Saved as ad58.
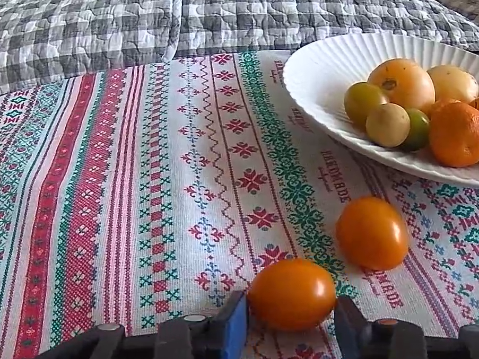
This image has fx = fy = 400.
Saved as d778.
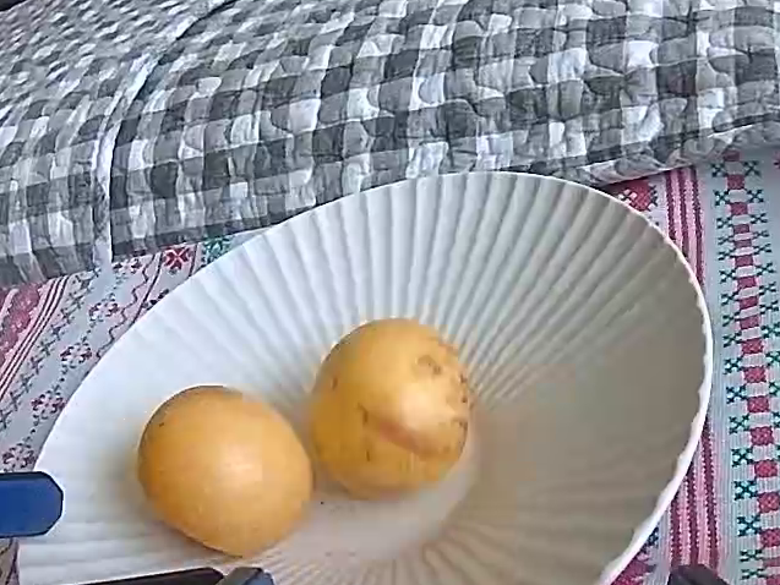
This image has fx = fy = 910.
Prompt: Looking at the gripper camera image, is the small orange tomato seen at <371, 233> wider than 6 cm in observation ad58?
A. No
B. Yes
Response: A

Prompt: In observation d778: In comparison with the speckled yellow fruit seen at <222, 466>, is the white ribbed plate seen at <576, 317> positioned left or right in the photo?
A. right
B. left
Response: A

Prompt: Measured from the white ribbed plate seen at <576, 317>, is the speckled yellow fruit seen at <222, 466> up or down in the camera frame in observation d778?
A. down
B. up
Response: A

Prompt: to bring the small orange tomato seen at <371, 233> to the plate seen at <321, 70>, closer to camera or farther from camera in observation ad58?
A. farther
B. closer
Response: A

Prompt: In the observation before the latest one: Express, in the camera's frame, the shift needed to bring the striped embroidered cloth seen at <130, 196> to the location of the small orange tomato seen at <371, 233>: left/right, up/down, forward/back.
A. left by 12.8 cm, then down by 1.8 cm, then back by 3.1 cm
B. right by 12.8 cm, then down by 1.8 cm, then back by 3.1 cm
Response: B

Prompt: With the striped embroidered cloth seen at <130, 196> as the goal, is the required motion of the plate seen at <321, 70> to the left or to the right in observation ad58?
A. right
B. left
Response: B

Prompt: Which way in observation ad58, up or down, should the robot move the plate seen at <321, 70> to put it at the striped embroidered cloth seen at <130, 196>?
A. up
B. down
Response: B

